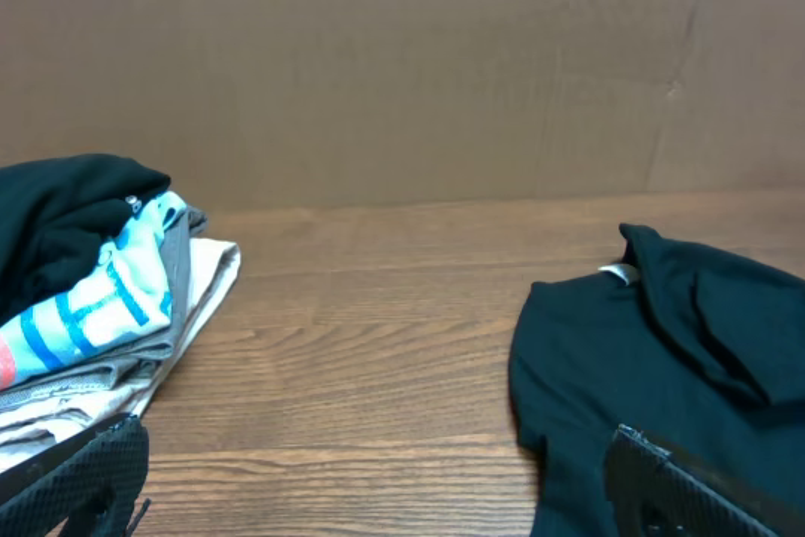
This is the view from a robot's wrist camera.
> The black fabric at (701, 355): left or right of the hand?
Looks like right.
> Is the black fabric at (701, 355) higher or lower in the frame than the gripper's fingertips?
The black fabric at (701, 355) is higher in the frame.
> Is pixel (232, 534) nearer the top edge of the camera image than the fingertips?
No.
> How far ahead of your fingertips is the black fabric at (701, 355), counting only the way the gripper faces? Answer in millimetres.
Around 213 millimeters forward.
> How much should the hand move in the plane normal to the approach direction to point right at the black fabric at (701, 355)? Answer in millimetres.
Move 230 millimeters right and 135 millimeters down.
